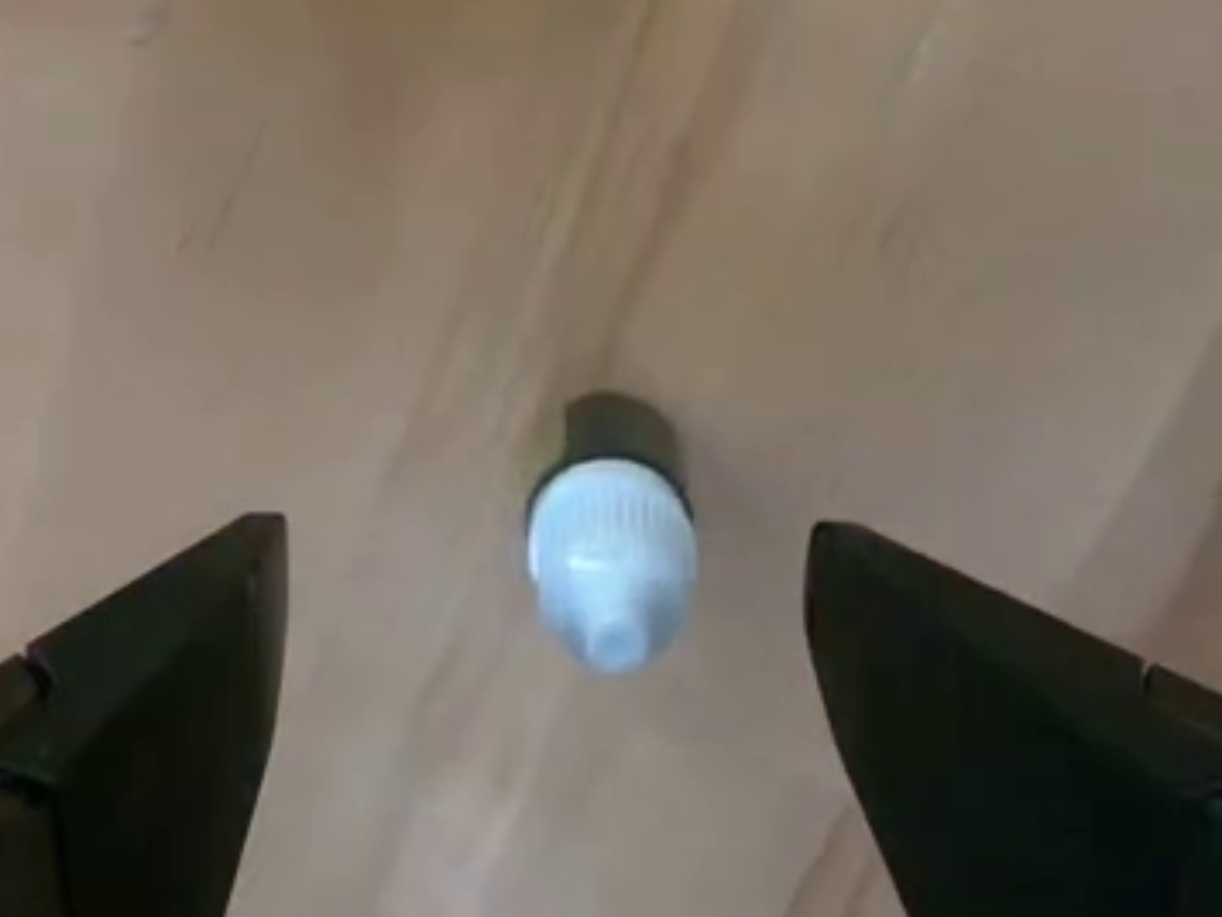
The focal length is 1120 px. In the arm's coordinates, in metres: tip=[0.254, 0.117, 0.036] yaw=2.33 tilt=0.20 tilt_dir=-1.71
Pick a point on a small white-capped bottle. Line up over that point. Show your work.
Small white-capped bottle: pixel (609, 510)
Spot straight below the gripper: (571, 577)
Gap right in the image ~ 0.003 m
Gap up in the image ~ 0.006 m
Image right, in the arm's axes = (cos(yaw), sin(yaw)) = (cos(2.33), sin(2.33)) = (-0.688, 0.725)
Image up, in the arm's axes = (-sin(yaw), cos(yaw)) = (-0.725, -0.688)
Move = gap right * image right + gap up * image up = 0.003 * (-0.688, 0.725) + 0.006 * (-0.725, -0.688) = (-0.006, -0.002) m
New position = tip + move = (0.254, 0.117) + (-0.006, -0.002) = (0.248, 0.115) m
Distance to move = sqrt((-0.006)**2 + (-0.002)**2) = 0.006 m
Already lined up (within 0.02 m)? 0.006 < 0.02, so yes
